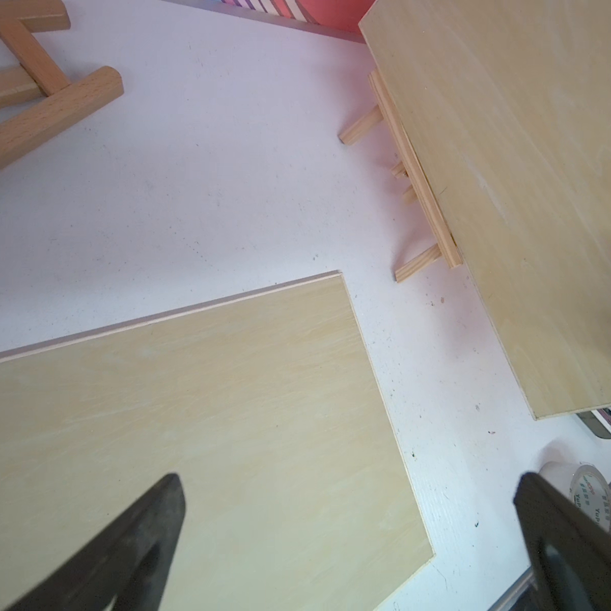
- Is the large pale wooden board located at (9, 452) on the left or right of the gripper as seen in the photo?
= left
- Is the pale wooden easel located at (454, 257) on the left or right of the gripper as seen in the photo?
= right
- Distance from the jaw tips to the pale wooden easel located at (454, 257) along the approach axis, in m?
= 0.291
- How far past the fingertips, in the pointing direction, is the large pale wooden board located at (9, 452), in m?
= 0.102
